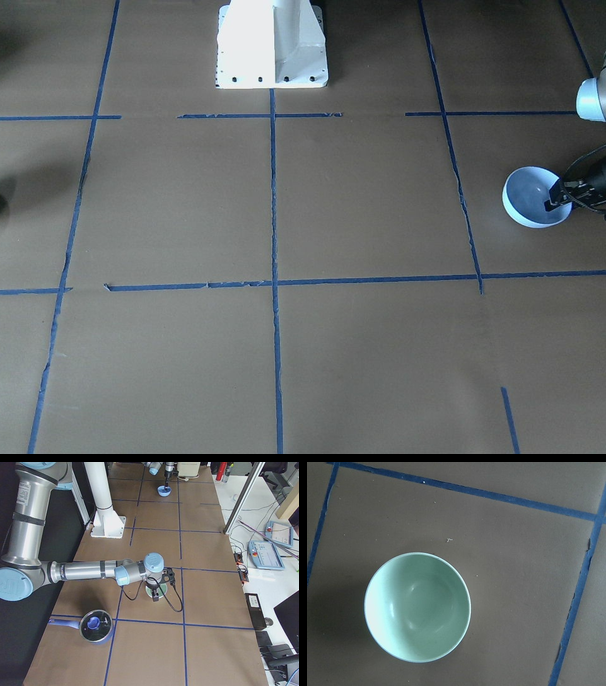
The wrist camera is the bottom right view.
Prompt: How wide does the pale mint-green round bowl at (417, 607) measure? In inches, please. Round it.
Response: 5 in wide.

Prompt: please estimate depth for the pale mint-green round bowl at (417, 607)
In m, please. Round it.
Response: 0.31 m from the camera.

